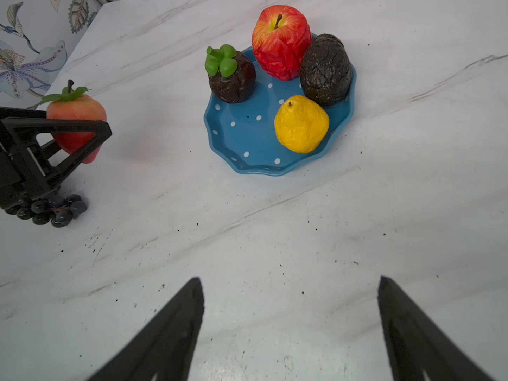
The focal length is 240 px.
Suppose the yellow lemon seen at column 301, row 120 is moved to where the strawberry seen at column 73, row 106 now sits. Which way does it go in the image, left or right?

left

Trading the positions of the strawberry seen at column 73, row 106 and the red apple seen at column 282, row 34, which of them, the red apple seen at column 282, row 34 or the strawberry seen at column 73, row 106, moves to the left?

the red apple

